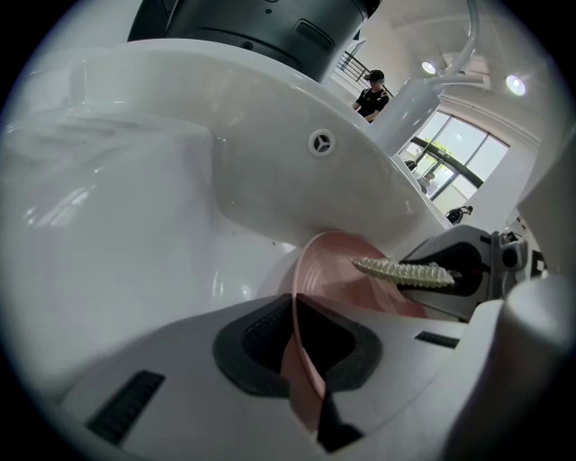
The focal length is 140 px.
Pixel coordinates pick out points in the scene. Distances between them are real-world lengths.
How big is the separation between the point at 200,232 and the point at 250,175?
7.0 centimetres

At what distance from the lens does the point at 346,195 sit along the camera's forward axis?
16.2 centimetres

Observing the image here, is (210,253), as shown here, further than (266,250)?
No

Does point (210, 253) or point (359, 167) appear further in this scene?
point (359, 167)

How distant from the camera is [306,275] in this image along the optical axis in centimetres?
14.6

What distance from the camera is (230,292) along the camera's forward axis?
0.345 ft

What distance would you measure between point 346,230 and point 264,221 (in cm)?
12.5

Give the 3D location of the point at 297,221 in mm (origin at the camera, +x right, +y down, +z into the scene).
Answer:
(8, -9, 172)

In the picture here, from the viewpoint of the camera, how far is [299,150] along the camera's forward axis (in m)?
0.12

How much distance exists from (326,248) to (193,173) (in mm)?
163

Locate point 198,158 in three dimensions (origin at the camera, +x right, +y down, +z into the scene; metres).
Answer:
(-0.070, -0.053, 0.085)

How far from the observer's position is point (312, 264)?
0.511 feet

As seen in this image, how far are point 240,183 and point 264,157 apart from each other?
3.4cm

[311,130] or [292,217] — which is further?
[292,217]

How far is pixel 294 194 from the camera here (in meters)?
0.15

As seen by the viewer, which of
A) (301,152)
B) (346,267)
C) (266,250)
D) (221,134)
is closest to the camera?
(221,134)

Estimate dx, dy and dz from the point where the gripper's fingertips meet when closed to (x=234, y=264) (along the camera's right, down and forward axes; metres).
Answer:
(-0.060, -0.021, 0.009)

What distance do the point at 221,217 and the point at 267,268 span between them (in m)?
0.07

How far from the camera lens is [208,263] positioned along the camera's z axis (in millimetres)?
101

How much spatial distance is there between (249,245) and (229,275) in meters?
0.04

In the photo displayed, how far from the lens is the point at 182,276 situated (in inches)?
3.08

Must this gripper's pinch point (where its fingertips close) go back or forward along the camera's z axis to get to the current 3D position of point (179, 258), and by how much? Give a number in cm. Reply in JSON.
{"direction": "back", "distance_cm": 3.2}

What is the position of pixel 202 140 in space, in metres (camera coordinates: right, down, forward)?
(-0.068, -0.068, 0.083)

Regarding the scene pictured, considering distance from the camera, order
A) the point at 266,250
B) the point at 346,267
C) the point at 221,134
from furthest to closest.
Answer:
the point at 346,267 → the point at 266,250 → the point at 221,134

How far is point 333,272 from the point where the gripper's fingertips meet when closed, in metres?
0.07

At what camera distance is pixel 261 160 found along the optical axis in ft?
0.39

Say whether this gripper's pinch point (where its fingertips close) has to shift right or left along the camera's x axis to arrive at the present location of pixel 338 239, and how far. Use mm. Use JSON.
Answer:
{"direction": "right", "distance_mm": 61}
